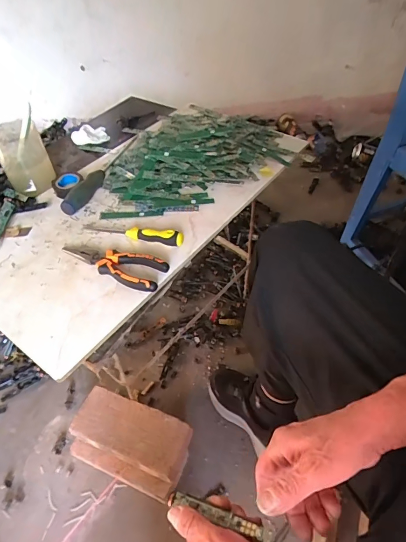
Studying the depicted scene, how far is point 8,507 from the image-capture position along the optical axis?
692mm

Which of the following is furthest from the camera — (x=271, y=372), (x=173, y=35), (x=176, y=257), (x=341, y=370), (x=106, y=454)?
(x=173, y=35)

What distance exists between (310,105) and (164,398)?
928 mm

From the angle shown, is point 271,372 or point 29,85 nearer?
point 271,372

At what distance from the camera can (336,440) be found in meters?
0.32

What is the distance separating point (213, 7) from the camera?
81.4 centimetres

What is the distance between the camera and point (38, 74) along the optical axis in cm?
126.6

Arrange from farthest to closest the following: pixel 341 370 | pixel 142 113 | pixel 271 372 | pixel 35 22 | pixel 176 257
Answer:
pixel 35 22 > pixel 142 113 > pixel 271 372 > pixel 176 257 > pixel 341 370

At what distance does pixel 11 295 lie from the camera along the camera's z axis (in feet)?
1.56

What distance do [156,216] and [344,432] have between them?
1.282 ft

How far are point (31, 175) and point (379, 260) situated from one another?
0.71m

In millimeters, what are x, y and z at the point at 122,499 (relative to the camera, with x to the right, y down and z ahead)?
(-153, 434, 699)

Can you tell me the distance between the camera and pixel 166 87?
1277 millimetres

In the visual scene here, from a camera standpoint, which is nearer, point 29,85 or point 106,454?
point 106,454

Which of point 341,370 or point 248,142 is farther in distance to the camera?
point 248,142

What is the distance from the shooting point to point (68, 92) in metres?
1.30

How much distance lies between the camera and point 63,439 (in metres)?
0.77

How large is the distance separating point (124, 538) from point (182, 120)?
77.6 centimetres

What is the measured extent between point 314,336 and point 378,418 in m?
0.12

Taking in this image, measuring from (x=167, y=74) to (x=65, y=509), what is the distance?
121.5 centimetres

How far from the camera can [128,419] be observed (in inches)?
28.02

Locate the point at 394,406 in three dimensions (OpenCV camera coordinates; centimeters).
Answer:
(16.5, 11.7, 31.7)

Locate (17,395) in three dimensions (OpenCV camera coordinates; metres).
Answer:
(-0.425, 0.285, 0.840)
